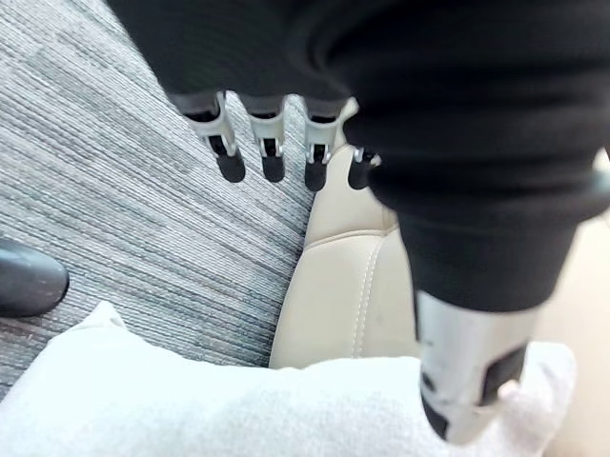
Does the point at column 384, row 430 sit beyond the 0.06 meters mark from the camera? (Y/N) Y.
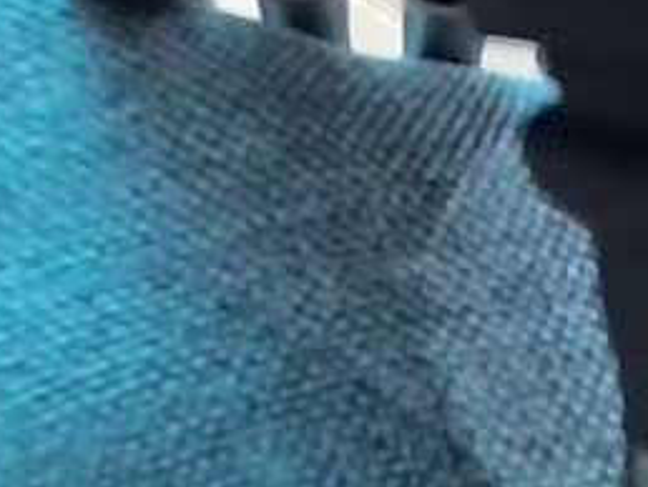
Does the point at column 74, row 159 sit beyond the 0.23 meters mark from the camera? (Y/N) N.
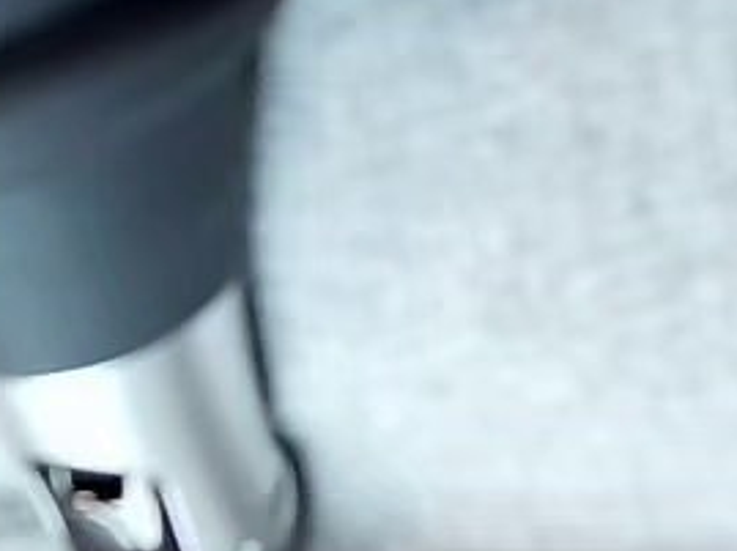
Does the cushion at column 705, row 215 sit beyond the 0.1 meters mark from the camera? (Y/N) N.
